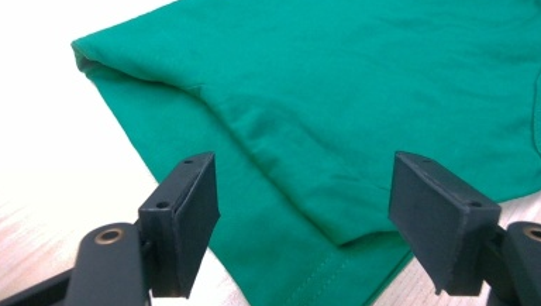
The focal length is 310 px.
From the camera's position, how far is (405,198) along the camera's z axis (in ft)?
0.29

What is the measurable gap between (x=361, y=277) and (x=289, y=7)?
182 mm

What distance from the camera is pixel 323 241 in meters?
0.13

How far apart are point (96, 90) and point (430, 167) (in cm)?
18.6

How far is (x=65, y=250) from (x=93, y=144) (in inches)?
2.20

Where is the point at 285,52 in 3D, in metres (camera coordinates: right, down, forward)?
(0.009, -0.063, 0.191)

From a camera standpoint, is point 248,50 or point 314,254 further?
point 248,50

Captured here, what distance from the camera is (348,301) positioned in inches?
4.52

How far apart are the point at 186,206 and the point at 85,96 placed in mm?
149

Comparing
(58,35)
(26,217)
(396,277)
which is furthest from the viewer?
(58,35)

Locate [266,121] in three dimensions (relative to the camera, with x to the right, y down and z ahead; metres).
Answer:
(-0.002, -0.016, 0.161)

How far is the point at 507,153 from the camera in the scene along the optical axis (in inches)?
5.79

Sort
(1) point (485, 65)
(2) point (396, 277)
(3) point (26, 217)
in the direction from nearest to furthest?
(2) point (396, 277)
(3) point (26, 217)
(1) point (485, 65)

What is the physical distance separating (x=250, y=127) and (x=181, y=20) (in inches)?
4.02

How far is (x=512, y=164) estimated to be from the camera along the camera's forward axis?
0.14 meters

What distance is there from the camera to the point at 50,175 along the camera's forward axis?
154 millimetres

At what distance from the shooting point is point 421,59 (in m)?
0.19

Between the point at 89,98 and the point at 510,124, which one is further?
the point at 89,98

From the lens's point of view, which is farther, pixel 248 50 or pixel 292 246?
pixel 248 50

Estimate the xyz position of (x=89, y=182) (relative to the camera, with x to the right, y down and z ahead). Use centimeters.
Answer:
(-8.8, 1.4, 15.1)

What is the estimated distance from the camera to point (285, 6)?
21.7 cm

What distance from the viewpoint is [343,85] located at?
6.91 inches

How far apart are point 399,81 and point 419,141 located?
4.4cm
